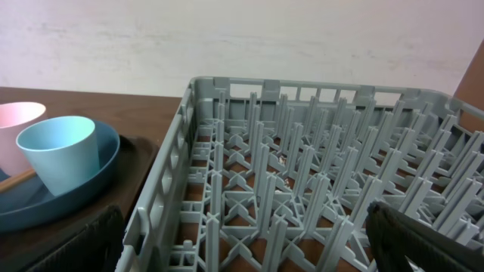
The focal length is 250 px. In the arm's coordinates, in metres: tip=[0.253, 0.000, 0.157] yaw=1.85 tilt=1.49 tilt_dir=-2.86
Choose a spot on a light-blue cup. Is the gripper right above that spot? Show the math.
Light-blue cup: pixel (71, 154)
Where the gripper would land: below the picture
Gap right in the picture ≈ -0.184 m
Gap up in the picture ≈ 0.156 m
Picture right, in the arm's axes = (cos(yaw), sin(yaw)) = (cos(1.85), sin(1.85)) = (-0.276, 0.961)
Picture up, in the arm's axes = (-sin(yaw), cos(yaw)) = (-0.961, -0.276)
Move = gap right × picture right + gap up × picture up = -0.184 × (-0.276, 0.961) + 0.156 × (-0.961, -0.276) = (-0.099, -0.220) m
New position = tip + move = (0.253, 0.000) + (-0.099, -0.220) = (0.154, -0.220) m
Length of the move = √((-0.099)² + (-0.220)²) = 0.241 m
Lined up (within 0.02 m)? 0.241 ≥ 0.02, so no
